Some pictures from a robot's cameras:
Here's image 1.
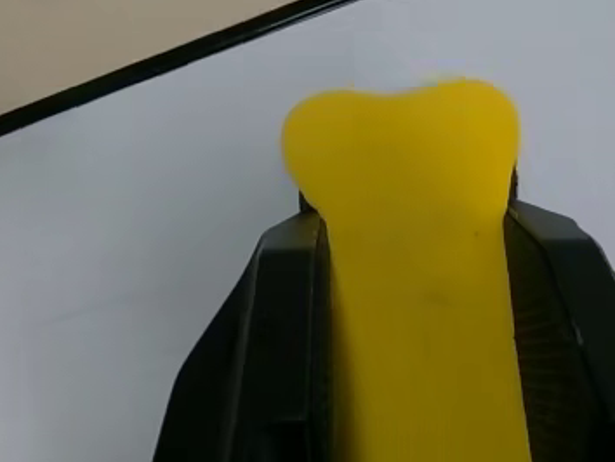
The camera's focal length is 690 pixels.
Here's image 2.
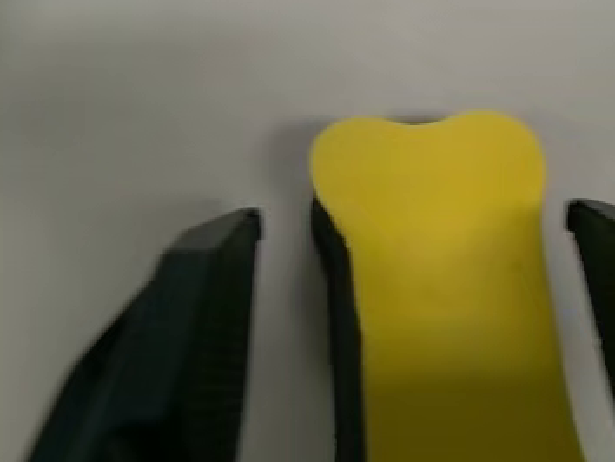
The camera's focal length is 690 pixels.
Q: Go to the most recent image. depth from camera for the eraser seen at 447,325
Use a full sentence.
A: The estimated depth of the eraser seen at 447,325 from the camera is 10.2 centimetres.
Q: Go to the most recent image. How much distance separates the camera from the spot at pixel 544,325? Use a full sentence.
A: In camera coordinates, the spot at pixel 544,325 has a depth of 10.2 centimetres.
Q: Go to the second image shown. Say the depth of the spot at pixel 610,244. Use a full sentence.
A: Judging by eye, the spot at pixel 610,244 is 9.2 centimetres from the camera.
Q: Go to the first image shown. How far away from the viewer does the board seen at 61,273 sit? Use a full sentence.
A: The board seen at 61,273 appears at a camera distance of 12.1 centimetres.
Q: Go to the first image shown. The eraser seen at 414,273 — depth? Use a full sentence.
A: The range from the camera to the eraser seen at 414,273 is 9.3 centimetres.
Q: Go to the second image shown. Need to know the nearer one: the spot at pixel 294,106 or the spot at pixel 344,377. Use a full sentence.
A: Depth-wise, of the spot at pixel 294,106 and the spot at pixel 344,377, the nearer is the spot at pixel 344,377.
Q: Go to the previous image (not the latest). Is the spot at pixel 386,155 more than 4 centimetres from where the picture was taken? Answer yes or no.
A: yes
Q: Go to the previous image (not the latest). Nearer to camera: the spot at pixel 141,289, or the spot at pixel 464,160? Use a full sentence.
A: The nearer to the camera, of the spot at pixel 141,289 and the spot at pixel 464,160, is the spot at pixel 464,160.
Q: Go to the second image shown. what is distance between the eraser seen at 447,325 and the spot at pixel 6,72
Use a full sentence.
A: The eraser seen at 447,325 and the spot at pixel 6,72 are 10.0 centimetres apart.
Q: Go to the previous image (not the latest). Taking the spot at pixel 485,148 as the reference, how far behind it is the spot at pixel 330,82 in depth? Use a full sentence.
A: The camera's distance to the spot at pixel 330,82 is greater than its distance to the spot at pixel 485,148 by 2.8 centimetres.
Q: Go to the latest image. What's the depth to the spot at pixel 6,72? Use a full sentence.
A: The depth at the spot at pixel 6,72 is 13.8 centimetres.
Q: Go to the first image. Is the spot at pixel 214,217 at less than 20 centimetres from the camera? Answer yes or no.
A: yes
